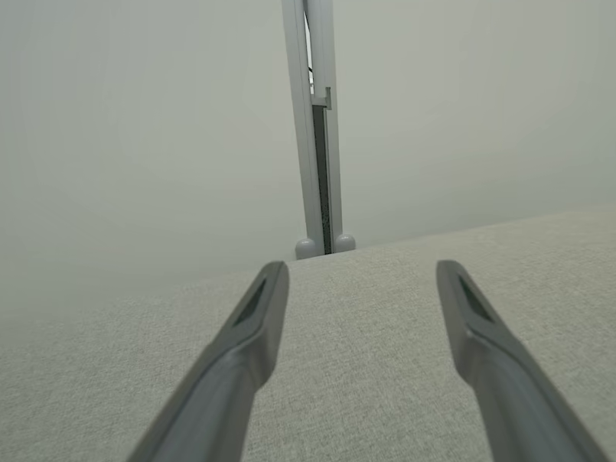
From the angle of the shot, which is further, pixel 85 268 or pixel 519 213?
pixel 519 213

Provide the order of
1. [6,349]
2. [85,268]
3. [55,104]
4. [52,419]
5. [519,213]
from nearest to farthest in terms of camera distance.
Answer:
[52,419], [6,349], [55,104], [85,268], [519,213]

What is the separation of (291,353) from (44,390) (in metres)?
0.15

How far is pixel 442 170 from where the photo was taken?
2.336 ft

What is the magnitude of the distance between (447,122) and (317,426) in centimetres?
62.2

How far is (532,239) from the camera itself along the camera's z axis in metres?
0.37

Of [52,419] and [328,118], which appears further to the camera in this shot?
[328,118]

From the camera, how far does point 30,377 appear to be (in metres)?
0.27

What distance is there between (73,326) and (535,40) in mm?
801

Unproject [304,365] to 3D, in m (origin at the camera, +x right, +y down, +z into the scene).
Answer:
(-0.001, 0.084, 0.236)

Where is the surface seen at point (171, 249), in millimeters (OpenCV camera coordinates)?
(-227, 33, 687)

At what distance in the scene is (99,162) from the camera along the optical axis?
61.3 cm

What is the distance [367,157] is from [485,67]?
269mm

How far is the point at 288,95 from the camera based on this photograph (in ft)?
2.05

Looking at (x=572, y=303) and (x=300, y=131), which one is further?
(x=300, y=131)

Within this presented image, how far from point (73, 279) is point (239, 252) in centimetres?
26.6

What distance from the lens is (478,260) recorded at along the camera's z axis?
1.108ft

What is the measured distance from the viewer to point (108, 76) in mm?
572

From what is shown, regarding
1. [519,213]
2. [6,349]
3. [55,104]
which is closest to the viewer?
[6,349]

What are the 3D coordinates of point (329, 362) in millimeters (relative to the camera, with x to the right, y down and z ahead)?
(14, 83, 236)

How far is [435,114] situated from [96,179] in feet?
1.85

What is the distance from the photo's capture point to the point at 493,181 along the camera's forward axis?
74.1 cm

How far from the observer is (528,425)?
0.06 meters
